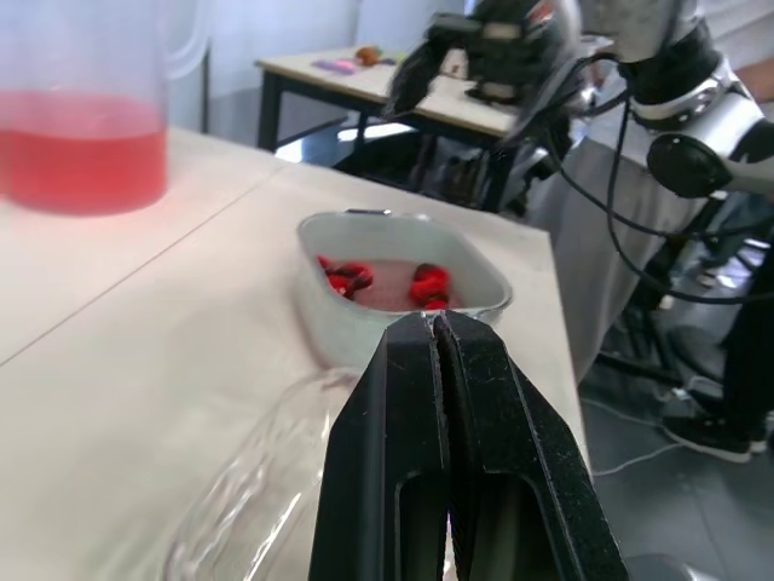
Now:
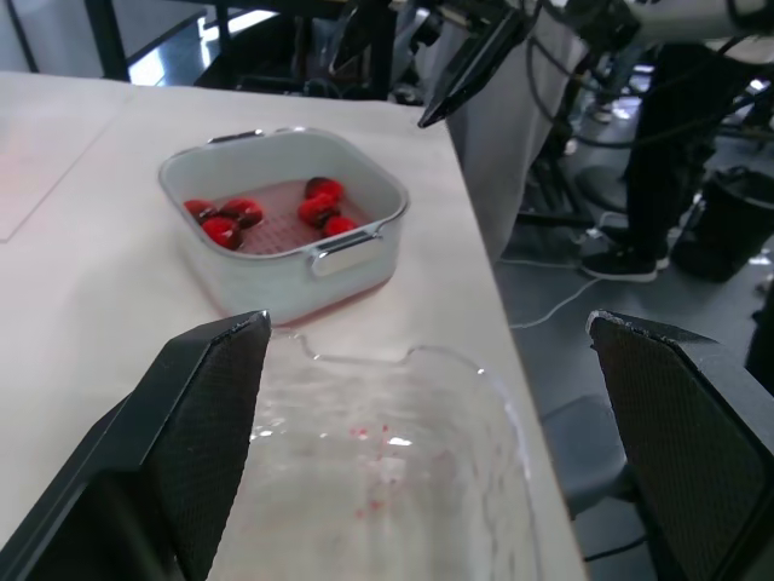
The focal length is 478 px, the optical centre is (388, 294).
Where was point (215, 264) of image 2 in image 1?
[329, 309]
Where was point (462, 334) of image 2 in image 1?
hidden
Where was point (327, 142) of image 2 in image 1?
[444, 234]
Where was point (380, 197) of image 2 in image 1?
[484, 290]
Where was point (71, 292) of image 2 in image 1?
[196, 307]
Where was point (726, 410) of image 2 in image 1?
on the gripper
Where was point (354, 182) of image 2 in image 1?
[461, 273]
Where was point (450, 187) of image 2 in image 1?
[546, 302]
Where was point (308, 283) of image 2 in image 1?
hidden
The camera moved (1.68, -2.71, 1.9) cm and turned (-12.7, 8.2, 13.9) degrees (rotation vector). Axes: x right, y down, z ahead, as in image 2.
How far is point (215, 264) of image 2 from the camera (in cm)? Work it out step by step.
Same point in image 1: (329, 309)
Lens distortion: small
Corrected for the turn = (329, 309) rotated by (12.7, -8.2, -13.9) degrees = (249, 225)
Parallax in y = 225 - 264 = -39 px
Pixels from centre = 225 - 294 = -69 px
Depth = (focal length * move down - pixels from centre * move ahead) / parallax = (478 * (-2.71) - (-69) * 1.9) / (-39) = (-1295.38 - (-131.1)) / (-39) = -1164.28 / (-39) = 29.9 cm
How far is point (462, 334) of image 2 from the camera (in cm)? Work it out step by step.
Same point in image 1: hidden, so can't triangulate
Depth by eye: about 36.3 cm
